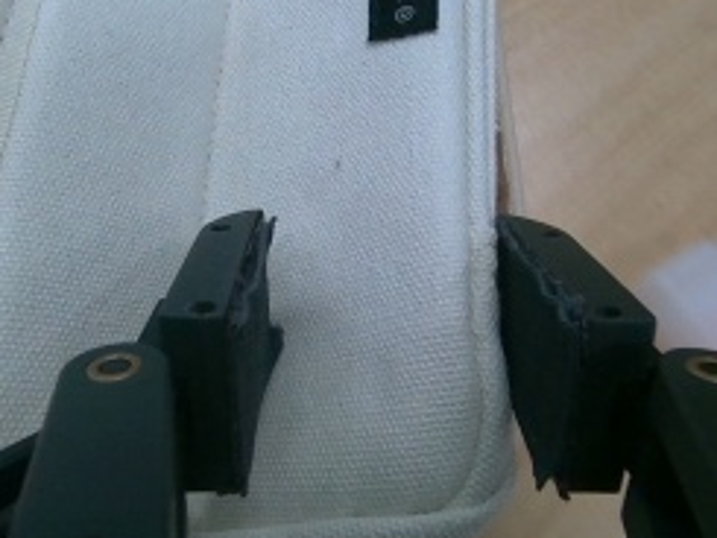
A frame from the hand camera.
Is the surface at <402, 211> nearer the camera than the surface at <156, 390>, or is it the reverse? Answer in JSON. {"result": "surface at <156, 390>"}
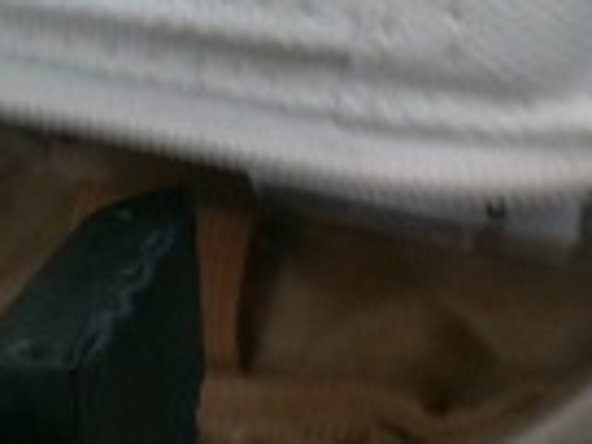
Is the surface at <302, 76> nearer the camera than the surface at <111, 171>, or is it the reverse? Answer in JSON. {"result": "surface at <302, 76>"}
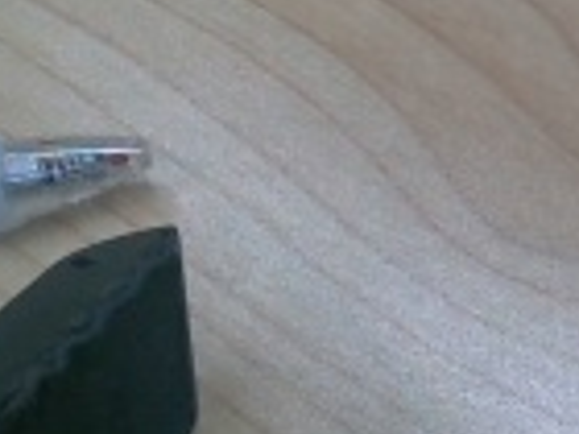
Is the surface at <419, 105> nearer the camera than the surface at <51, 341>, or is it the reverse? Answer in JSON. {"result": "surface at <51, 341>"}
